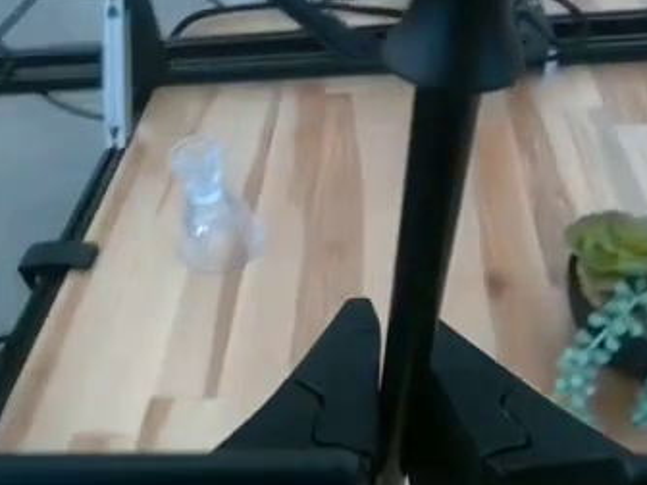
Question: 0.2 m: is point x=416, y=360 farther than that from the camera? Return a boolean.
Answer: false

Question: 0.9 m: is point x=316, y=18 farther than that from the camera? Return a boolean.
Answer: false

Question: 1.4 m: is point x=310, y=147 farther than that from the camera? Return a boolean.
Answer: false

